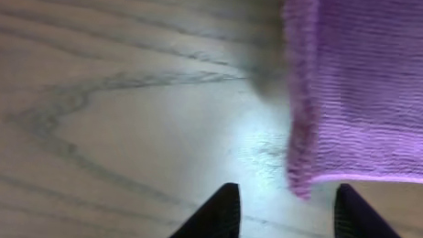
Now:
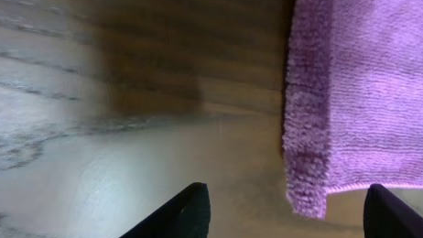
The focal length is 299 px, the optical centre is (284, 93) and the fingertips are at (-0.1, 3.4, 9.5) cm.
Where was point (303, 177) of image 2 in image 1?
[292, 150]
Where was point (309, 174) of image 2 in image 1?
[296, 147]
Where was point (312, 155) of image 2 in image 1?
[298, 126]
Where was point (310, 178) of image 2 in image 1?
[297, 153]
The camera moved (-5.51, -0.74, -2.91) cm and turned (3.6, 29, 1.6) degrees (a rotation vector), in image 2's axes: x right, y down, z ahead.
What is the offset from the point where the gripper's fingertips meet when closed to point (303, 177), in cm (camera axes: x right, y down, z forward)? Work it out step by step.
In image 1: (292, 150)
Lens distortion: small
With the camera's turn undone = (292, 150) rotated by (-3.6, -29, -1.6) degrees = (130, 181)
Disparity in x = 130 - 303 = -173 px
Pixels from centre = 130 - 284 = -154 px
Depth = (focal length * move right - pixels from centre * move ahead) / disparity = (299 * (-5.51) - (-154) * (-2.91)) / (-173) = (-1647.49 - 448.14) / (-173) = -2095.63 / (-173) = 12.1 cm
Right of the camera = (x - centre x) * depth / focal length = (303 - 284) * 12.1 / 299 = 0.8 cm
Down from the camera = (y - centre y) * depth / focal length = (177 - 93) * 12.1 / 299 = 3.4 cm
From the fingertips = (right, down, depth) - fingertips = (0.8, 3.4, 12.1) - (-0.1, 3.4, 9.5) = (0.9, 0.0, 2.6) cm
If I closed now, would that point be between the fingertips? no
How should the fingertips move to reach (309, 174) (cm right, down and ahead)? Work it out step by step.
In image 1: (296, 147)
Lens distortion: small
With the camera's turn undone = (296, 147) rotated by (-3.6, -29, -1.6) degrees = (135, 177)
Disparity in x = 135 - 309 = -174 px
Pixels from centre = 135 - 284 = -149 px
Depth = (focal length * move right - pixels from centre * move ahead) / disparity = (299 * (-5.51) - (-149) * (-2.91)) / (-174) = (-1647.49 - 433.59) / (-174) = -2081.08 / (-174) = 12.0 cm
Right of the camera = (x - centre x) * depth / focal length = (309 - 284) * 12.0 / 299 = 1.0 cm
Down from the camera = (y - centre y) * depth / focal length = (174 - 93) * 12.0 / 299 = 3.3 cm
From the fingertips = (right, down, depth) - fingertips = (1.0, 3.3, 12.0) - (-0.1, 3.4, 9.5) = (1.1, -0.1, 2.5) cm
If I closed now, would that point be between the fingertips? no
